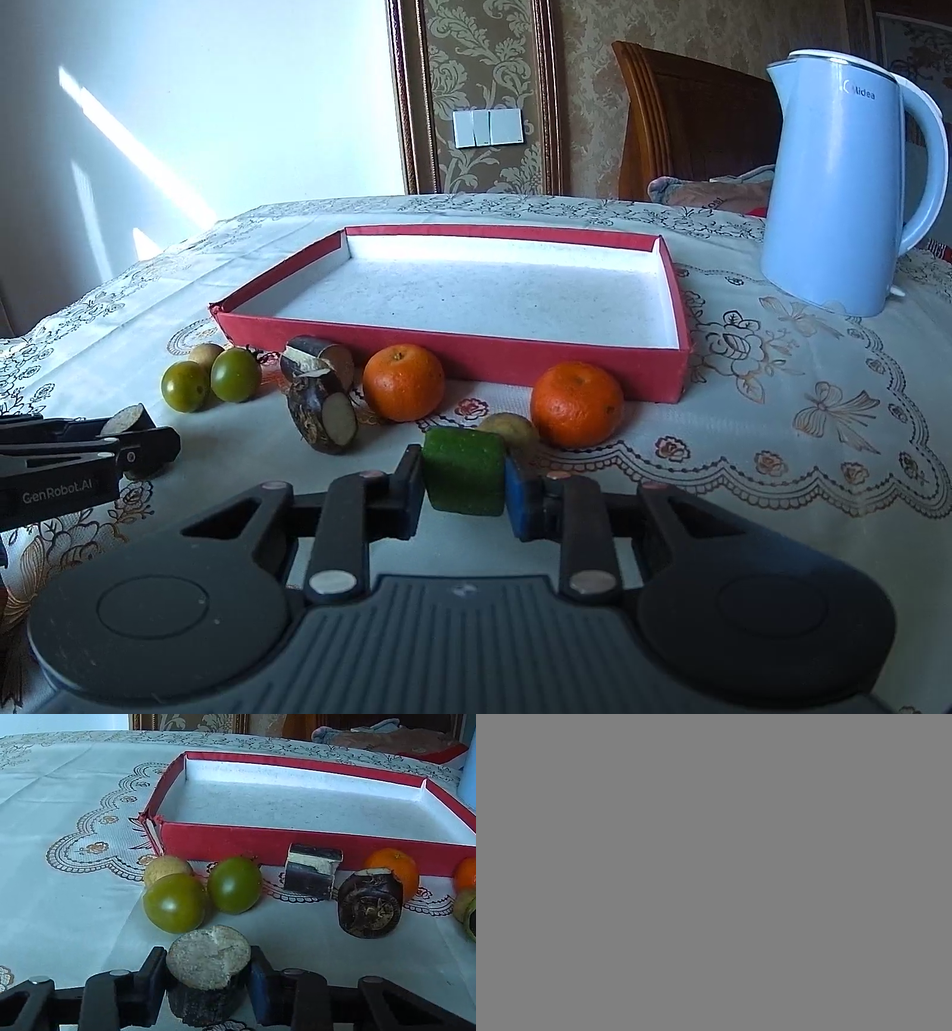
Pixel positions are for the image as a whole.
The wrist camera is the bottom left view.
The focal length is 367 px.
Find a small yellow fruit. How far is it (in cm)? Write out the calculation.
Location: (163, 868)
Edges: (143, 875), (187, 862)
Apparent size = √((187 − 143)² + (875 − 862)²) = 46 px
Physical size ≈ 2.8 cm
Distance = focal length × physical size / apparent size = 367 × 2.8 / 46 = 22.3 cm
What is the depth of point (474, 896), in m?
0.201
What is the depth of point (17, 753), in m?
0.554
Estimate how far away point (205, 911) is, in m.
0.202
